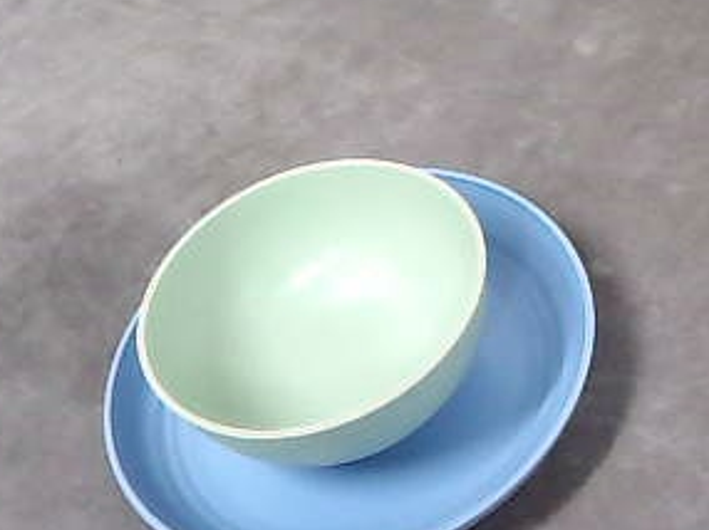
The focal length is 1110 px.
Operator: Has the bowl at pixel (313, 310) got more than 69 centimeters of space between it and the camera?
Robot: nope
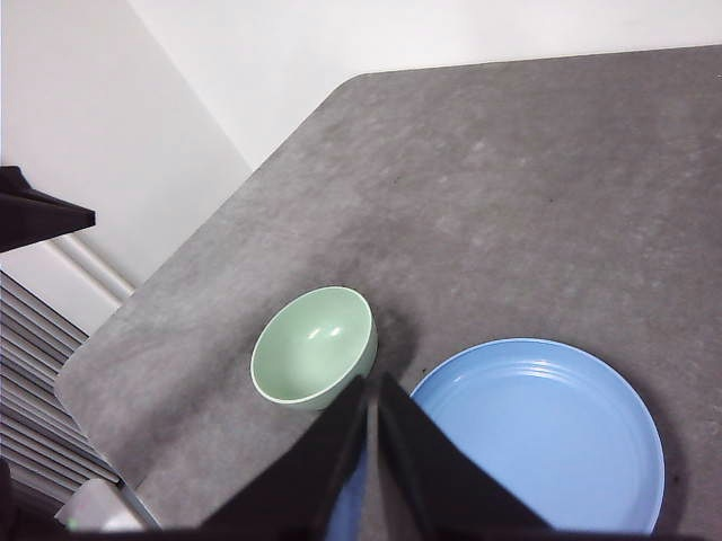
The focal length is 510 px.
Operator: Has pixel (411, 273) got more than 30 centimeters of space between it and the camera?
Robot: yep
